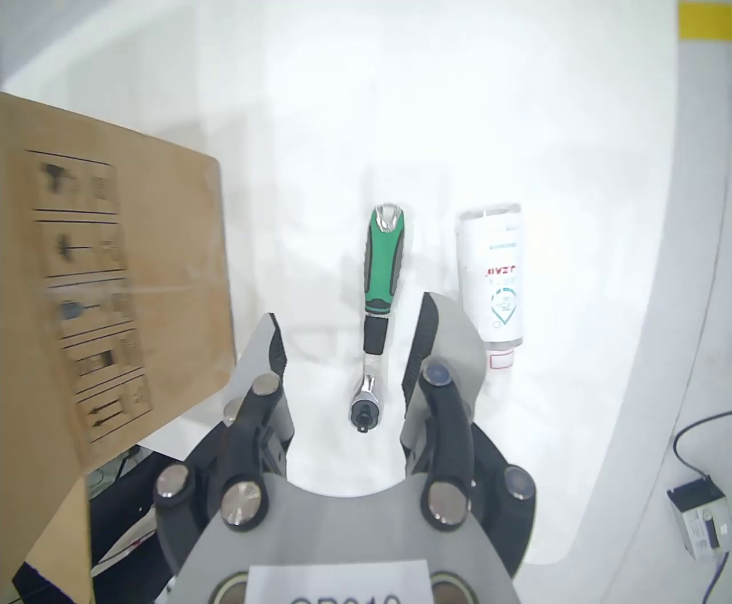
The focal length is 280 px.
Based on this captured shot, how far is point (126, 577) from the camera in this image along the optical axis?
561mm

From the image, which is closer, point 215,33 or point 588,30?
point 588,30

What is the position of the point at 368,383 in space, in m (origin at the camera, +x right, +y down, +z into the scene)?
(0.005, 0.084, 0.261)

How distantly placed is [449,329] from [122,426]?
0.25 meters

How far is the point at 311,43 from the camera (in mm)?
219

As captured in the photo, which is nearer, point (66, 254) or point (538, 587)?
point (66, 254)

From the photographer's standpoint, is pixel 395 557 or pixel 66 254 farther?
pixel 66 254

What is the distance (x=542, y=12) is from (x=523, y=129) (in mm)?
81

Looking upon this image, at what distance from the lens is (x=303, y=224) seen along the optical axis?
257mm

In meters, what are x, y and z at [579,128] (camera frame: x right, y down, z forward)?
(0.150, -0.116, 0.180)

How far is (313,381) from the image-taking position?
11.46 inches

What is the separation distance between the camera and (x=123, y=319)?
191 mm

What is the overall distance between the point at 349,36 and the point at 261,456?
0.938ft

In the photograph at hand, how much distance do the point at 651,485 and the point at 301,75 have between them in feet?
1.50

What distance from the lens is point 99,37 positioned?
29.0cm

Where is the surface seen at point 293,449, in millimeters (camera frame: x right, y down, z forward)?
(-81, 180, 319)

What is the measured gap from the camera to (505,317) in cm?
18.9

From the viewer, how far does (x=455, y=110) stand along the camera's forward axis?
0.659 ft

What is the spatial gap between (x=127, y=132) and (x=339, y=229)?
0.17m

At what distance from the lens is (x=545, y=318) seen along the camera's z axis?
0.694 feet

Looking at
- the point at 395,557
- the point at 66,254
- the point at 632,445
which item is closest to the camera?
the point at 395,557

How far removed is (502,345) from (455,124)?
16.6 centimetres

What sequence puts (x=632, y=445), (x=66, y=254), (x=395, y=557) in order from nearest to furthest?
1. (x=395, y=557)
2. (x=66, y=254)
3. (x=632, y=445)
